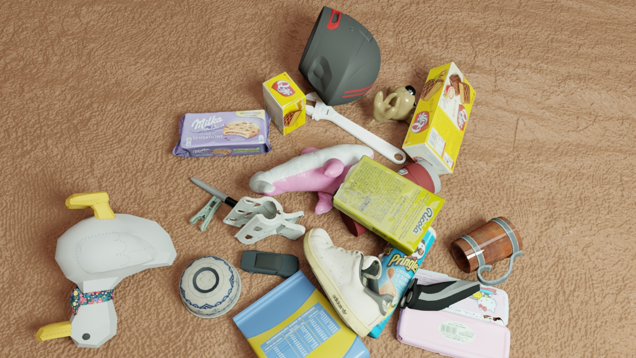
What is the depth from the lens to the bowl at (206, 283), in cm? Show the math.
Opposite edges: (209, 255), (209, 318)
Real size parallel to the image plane ~ 11.6 cm
Size in pixels = 318 - 255 = 63 px
Focal length ~ 460 px
Depth = focal length * real size / size in pixels = 460 * 11.6 / 63 = 84.7 cm
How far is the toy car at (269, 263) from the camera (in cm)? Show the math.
Opposite edges: (240, 260), (299, 267)
Real size parallel to the image plane ~ 11.2 cm
Size in pixels = sqrt((299 - 240)**2 + (267 - 260)**2) = 59 px
Depth = focal length * real size / size in pixels = 460 * 11.2 / 59 = 87.3 cm
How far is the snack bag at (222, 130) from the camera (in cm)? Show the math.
Opposite edges: (172, 151), (270, 146)
Real size parallel to the image plane ~ 21.3 cm
Size in pixels = sqrt((270 - 172)**2 + (151 - 146)**2) = 98 px
Depth = focal length * real size / size in pixels = 460 * 21.3 / 98 = 100.0 cm
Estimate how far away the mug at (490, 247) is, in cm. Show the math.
Opposite edges: (459, 268), (519, 235)
Real size parallel to the image plane ~ 13.2 cm
Size in pixels = sqrt((519 - 459)**2 + (268 - 235)**2) = 68 px
Depth = focal length * real size / size in pixels = 460 * 13.2 / 68 = 89.3 cm
